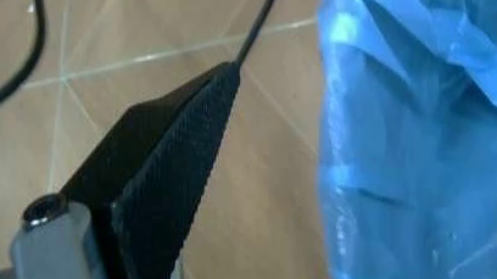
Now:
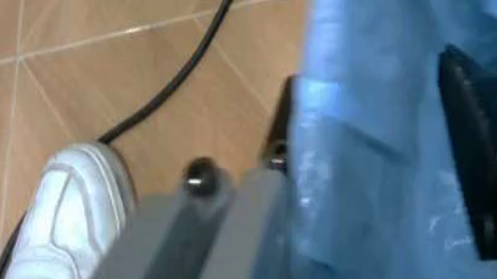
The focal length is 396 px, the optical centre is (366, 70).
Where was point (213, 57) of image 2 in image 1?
[244, 80]
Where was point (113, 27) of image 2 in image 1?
[150, 51]
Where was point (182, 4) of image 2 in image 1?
[214, 29]
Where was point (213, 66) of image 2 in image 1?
[244, 88]
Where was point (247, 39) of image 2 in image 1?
[276, 63]
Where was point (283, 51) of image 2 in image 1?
[309, 75]
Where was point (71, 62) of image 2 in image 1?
[110, 83]
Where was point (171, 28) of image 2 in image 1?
[204, 52]
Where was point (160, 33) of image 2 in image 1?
[193, 57]
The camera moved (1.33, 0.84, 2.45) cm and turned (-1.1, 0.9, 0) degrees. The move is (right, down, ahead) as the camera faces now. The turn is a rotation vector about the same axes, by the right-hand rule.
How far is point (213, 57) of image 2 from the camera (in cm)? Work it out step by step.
In image 1: (244, 80)
Lens distortion: small
With the camera's turn undone = (244, 80) rotated by (1.1, -0.9, 0) degrees = (237, 72)
Disparity in x = 237 - 213 = 24 px
Pixels from centre = 237 - 366 = -129 px
Depth = (focal length * move right - pixels from centre * move ahead) / disparity = (396 * 1.33 - (-129) * 2.45) / 24 = (526.68 - (-316.05)) / 24 = 842.73 / 24 = 35.1 cm
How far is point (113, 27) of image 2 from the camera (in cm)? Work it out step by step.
In image 1: (150, 51)
Lens distortion: small, but non-square pixels can throw off triangulation
Depth ≈ 38.1 cm
